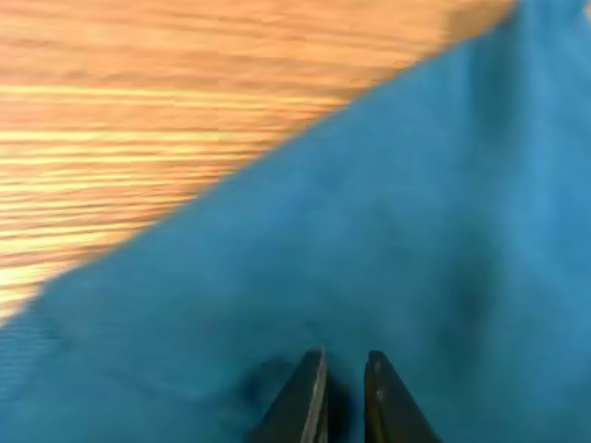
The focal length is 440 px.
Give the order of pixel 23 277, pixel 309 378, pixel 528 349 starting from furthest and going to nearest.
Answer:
pixel 528 349 → pixel 23 277 → pixel 309 378

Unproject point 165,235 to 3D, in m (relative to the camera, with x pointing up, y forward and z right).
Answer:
(-0.003, 0.110, -0.030)

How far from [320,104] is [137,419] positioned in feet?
0.313

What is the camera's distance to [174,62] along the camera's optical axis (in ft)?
0.417

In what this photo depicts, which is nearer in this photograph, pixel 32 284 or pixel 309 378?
pixel 309 378

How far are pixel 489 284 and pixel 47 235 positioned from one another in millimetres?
114

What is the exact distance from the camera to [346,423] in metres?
0.105

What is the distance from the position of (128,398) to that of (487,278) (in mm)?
98

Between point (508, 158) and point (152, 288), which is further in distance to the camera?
point (508, 158)

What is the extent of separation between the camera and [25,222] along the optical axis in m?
0.104

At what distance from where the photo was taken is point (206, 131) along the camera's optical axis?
0.123 m

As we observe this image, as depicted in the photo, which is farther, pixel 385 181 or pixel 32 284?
pixel 385 181

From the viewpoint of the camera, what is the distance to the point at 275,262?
0.374 ft

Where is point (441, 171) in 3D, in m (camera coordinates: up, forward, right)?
(0.016, 0.133, 0.045)

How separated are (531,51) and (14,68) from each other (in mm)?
165

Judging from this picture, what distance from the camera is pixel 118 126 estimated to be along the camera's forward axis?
0.117 m

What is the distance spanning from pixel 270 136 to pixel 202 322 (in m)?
0.054

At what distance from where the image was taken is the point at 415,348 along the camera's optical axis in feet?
0.378

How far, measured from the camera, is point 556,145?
152mm

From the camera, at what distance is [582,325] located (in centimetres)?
13.1

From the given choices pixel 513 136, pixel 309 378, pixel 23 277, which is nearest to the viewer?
pixel 309 378

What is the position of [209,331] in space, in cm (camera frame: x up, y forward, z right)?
(-2.6, 10.7, -2.0)
